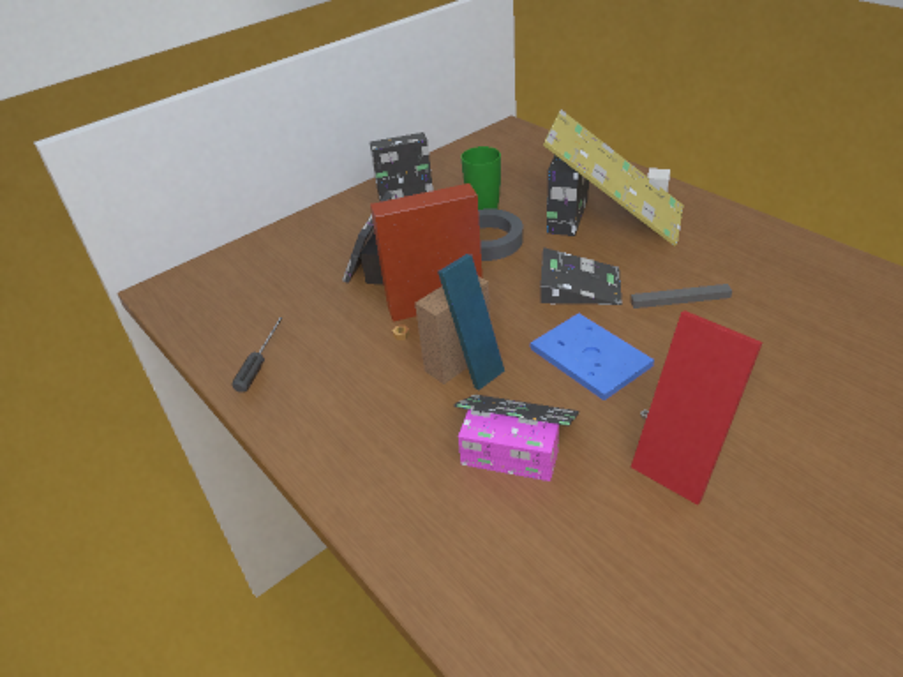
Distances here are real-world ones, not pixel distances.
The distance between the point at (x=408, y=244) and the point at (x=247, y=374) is 10 inches.
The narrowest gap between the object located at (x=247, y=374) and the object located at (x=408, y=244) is 6 inches.
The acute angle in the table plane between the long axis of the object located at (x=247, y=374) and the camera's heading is 16°.
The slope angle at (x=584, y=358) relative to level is 7°.
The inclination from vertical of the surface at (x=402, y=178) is 0°.
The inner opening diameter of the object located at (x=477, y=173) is 2 inches.
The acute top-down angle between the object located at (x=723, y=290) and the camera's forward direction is 89°.
